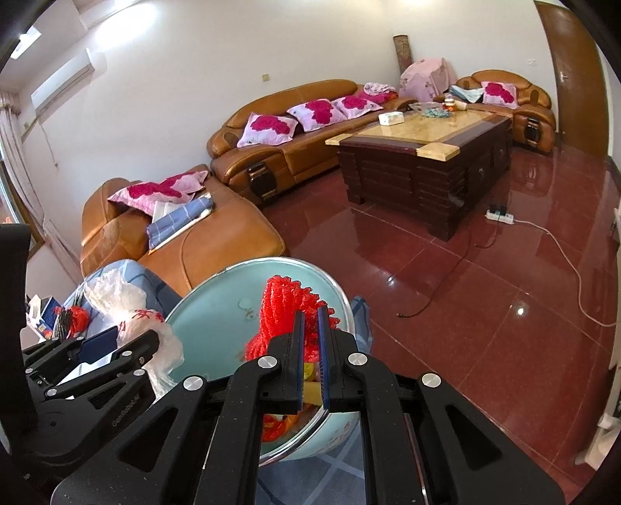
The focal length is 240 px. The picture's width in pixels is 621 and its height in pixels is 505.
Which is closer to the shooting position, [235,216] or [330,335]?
[330,335]

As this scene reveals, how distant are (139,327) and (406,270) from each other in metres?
1.015

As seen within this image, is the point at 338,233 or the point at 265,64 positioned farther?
the point at 265,64

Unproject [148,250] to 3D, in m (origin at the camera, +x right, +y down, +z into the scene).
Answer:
(-0.854, -0.026, 1.086)

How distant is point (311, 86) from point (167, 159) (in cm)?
180.1

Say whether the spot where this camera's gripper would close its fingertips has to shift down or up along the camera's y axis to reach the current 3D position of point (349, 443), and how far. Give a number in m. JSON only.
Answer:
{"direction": "down", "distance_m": 0.232}

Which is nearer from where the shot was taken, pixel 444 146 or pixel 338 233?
pixel 444 146

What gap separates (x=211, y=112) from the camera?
2.122m

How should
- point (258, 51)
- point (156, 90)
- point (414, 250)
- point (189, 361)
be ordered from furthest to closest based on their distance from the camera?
point (258, 51)
point (156, 90)
point (414, 250)
point (189, 361)

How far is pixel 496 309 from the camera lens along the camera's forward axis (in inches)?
26.51

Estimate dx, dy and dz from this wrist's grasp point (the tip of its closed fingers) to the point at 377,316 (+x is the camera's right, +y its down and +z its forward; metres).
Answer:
(0.269, 0.197, 0.744)

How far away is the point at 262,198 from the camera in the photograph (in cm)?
183.2

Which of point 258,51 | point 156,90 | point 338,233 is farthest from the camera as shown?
point 258,51

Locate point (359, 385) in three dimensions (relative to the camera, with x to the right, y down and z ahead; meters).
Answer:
(0.017, 0.043, 0.069)

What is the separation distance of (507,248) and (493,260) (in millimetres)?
131

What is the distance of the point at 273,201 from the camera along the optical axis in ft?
6.373

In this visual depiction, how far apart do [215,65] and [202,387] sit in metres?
2.972

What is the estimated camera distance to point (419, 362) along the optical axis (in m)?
0.667

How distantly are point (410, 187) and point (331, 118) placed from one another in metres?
1.461

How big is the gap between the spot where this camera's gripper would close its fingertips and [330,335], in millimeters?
35

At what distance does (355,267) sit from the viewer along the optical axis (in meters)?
1.110

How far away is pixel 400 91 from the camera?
2.856 m

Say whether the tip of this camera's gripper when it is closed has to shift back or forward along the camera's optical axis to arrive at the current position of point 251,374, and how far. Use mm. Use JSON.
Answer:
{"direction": "back", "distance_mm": 59}

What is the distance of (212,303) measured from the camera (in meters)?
0.282

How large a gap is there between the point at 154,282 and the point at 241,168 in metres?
1.511

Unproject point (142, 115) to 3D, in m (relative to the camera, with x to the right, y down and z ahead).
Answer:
(-1.711, -1.452, 1.729)

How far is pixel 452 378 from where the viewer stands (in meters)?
0.578
